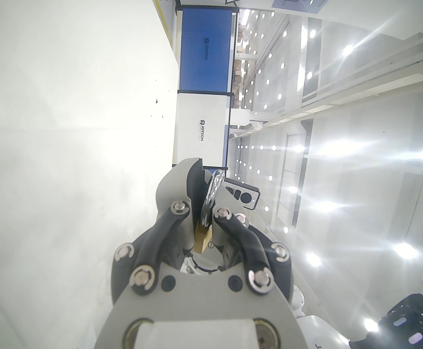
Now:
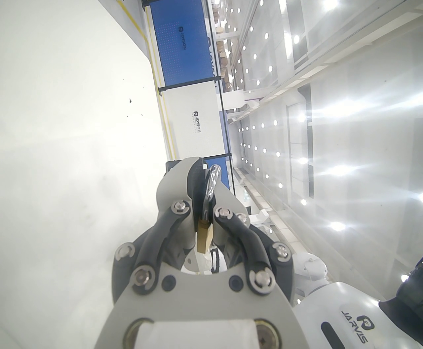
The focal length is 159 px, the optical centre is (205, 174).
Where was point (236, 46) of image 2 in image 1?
[252, 68]
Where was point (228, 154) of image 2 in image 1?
[225, 168]
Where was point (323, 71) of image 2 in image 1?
[328, 110]
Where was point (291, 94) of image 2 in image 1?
[294, 124]
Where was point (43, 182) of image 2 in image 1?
[71, 170]
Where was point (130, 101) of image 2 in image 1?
[155, 101]
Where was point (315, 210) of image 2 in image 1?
[294, 240]
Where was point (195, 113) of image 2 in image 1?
[202, 121]
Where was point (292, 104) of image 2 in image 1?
[293, 134]
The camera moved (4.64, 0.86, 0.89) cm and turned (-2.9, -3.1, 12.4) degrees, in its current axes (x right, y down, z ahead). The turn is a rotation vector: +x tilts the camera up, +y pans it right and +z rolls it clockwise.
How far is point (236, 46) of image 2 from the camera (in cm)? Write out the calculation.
In image 1: (252, 68)
Lens distortion: too large to triangulate
Depth ≈ 632.3 cm
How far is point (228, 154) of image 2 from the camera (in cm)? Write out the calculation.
In image 1: (225, 168)
Lens distortion: small
With the camera's turn undone = (225, 168) rotated by (2.9, 3.1, -12.4) degrees = (231, 155)
Shift in x = 231 − 228 = 3 px, too small to triangulate
Depth ≈ 302.5 cm
